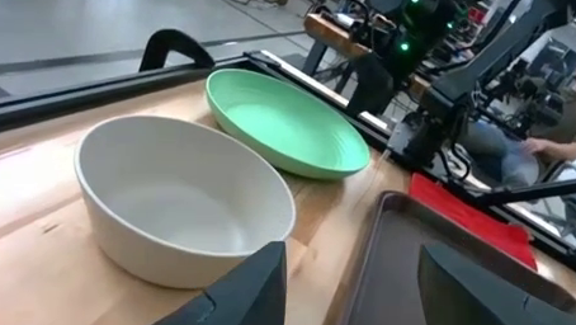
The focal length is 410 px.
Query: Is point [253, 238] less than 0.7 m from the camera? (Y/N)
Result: Y
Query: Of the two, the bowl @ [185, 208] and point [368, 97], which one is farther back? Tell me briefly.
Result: Point [368, 97], by depth.
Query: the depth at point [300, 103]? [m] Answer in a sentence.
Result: It's about 0.704 m away.
